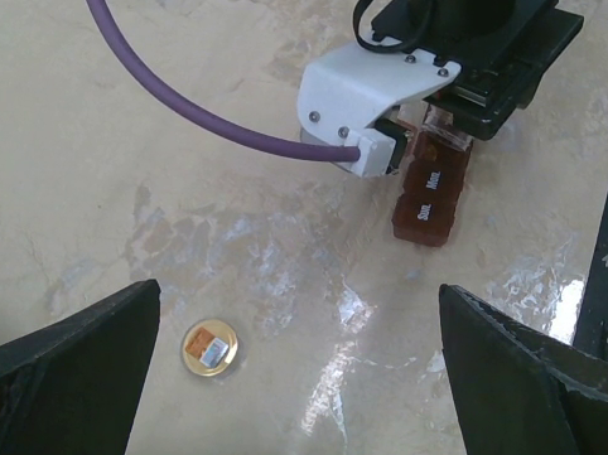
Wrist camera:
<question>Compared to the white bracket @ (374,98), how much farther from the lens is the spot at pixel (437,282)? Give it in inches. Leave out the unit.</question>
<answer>4.2</answer>
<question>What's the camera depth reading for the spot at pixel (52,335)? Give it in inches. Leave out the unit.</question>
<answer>4.0</answer>
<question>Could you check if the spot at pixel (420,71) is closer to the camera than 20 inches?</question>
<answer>Yes</answer>
